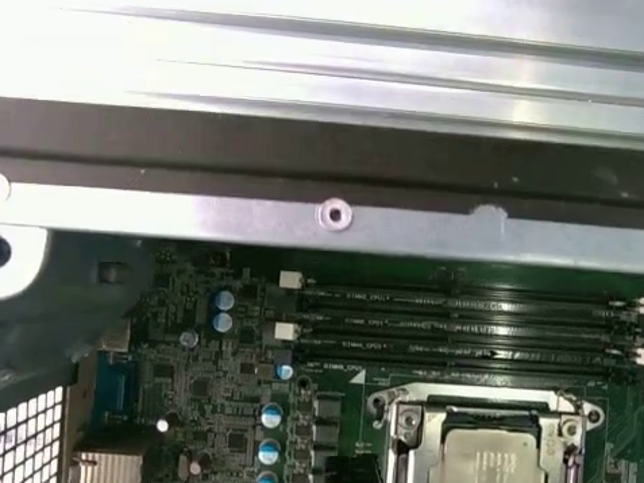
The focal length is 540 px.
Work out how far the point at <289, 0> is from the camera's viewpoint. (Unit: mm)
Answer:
258
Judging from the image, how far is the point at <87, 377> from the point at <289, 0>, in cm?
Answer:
19.0
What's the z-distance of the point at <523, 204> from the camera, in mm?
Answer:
80
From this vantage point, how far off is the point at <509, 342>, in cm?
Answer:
22.7
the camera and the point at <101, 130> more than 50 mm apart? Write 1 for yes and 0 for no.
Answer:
1
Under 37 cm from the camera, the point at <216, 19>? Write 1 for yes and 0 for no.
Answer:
1
